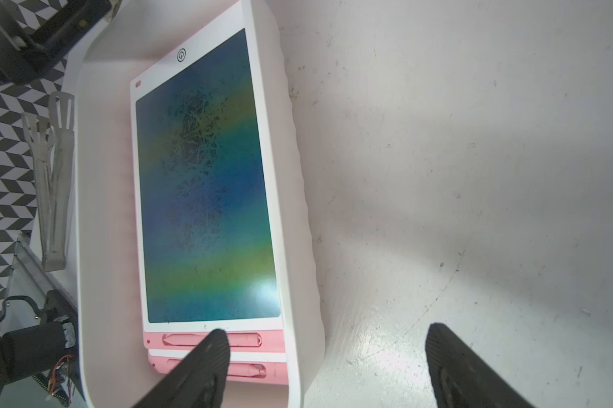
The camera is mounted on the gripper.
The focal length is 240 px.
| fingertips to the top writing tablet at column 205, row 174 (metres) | 0.154 |
